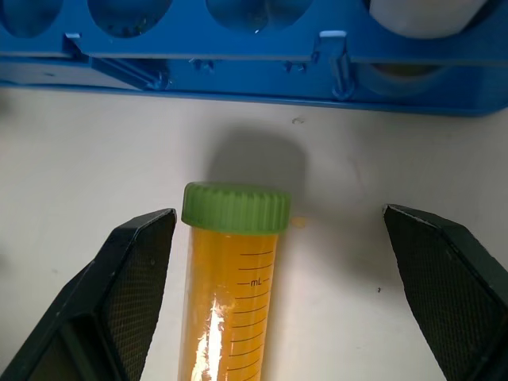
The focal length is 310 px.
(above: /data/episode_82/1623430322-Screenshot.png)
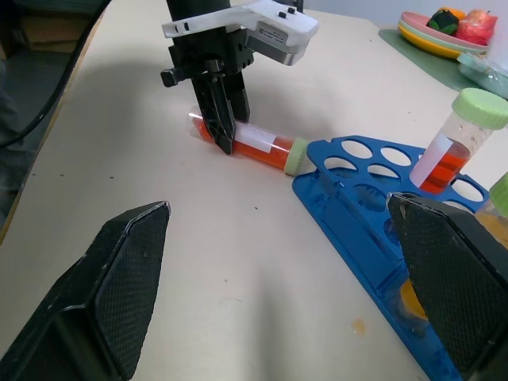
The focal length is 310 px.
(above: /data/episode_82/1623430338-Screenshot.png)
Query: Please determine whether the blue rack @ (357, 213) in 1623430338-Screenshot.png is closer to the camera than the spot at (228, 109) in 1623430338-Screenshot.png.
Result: yes
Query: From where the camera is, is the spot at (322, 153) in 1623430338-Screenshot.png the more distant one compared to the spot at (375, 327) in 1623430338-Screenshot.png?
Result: yes
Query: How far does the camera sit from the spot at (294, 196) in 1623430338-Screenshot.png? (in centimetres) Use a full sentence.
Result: The distance from the camera to the spot at (294, 196) in 1623430338-Screenshot.png is 26.8 centimeters.
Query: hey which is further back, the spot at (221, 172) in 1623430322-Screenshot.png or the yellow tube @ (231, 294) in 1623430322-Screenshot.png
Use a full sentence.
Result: Of the spot at (221, 172) in 1623430322-Screenshot.png and the yellow tube @ (231, 294) in 1623430322-Screenshot.png, the one with the larger depth is the spot at (221, 172) in 1623430322-Screenshot.png.
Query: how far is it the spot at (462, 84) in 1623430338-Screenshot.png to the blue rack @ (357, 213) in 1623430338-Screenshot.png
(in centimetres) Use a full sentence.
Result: As the crow flies, the spot at (462, 84) in 1623430338-Screenshot.png to the blue rack @ (357, 213) in 1623430338-Screenshot.png is 50.1 centimeters.
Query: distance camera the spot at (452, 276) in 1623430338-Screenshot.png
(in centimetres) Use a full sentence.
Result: In camera coordinates, the spot at (452, 276) in 1623430338-Screenshot.png has a depth of 6.9 centimeters.
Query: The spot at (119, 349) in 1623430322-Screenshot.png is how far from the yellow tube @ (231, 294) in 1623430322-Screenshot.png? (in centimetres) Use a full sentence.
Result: The estimated distance from the spot at (119, 349) in 1623430322-Screenshot.png to the yellow tube @ (231, 294) in 1623430322-Screenshot.png is 3.9 centimeters.
